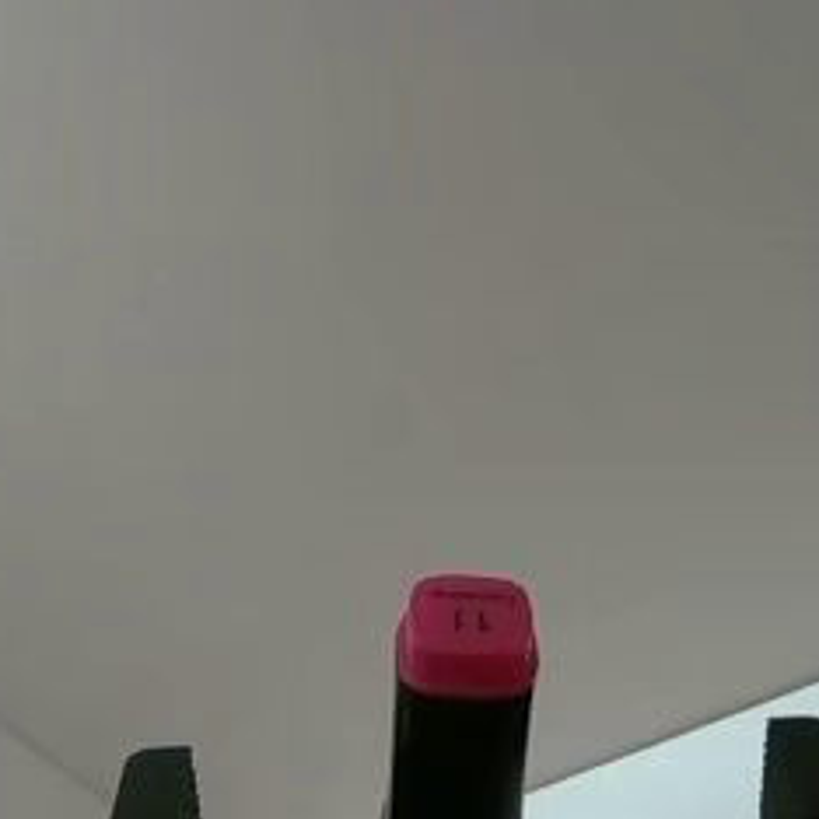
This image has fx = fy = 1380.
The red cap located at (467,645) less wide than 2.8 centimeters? yes
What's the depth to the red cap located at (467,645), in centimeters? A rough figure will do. Maybe 14 centimeters.
